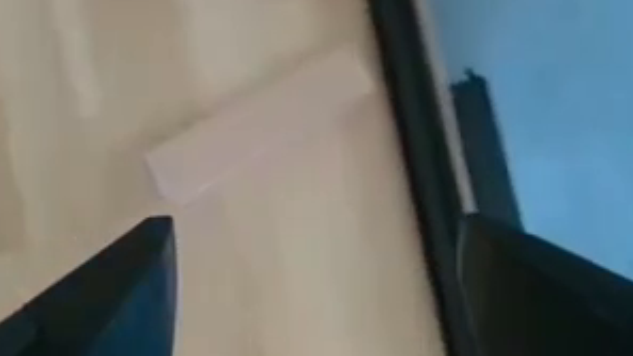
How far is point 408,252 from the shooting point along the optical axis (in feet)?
1.260

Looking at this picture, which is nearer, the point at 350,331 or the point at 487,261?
the point at 487,261

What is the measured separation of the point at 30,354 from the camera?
0.206 feet

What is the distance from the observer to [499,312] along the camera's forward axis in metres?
0.094

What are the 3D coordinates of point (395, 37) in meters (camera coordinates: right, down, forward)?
(0.041, -0.075, 0.371)

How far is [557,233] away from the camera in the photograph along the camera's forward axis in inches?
58.21

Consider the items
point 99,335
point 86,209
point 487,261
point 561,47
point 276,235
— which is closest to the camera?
point 99,335

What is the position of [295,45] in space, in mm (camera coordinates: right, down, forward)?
(-12, -70, 363)

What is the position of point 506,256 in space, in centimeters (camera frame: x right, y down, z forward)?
(2.4, 1.0, 9.2)

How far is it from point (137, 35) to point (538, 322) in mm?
286

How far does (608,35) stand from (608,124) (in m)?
0.196

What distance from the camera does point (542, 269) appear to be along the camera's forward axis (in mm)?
87

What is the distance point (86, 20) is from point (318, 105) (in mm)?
124

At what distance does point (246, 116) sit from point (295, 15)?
61 mm

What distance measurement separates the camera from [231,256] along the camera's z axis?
34.7cm

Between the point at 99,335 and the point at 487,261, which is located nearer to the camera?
the point at 99,335

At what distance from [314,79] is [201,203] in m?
0.087

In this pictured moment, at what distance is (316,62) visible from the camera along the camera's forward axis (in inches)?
14.25

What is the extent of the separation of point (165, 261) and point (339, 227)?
27.7 centimetres

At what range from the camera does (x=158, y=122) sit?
1.097 feet

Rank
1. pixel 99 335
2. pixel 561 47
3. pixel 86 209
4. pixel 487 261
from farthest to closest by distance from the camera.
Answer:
pixel 561 47
pixel 86 209
pixel 487 261
pixel 99 335

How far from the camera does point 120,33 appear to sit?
32.8 centimetres

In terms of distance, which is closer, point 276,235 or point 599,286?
point 599,286
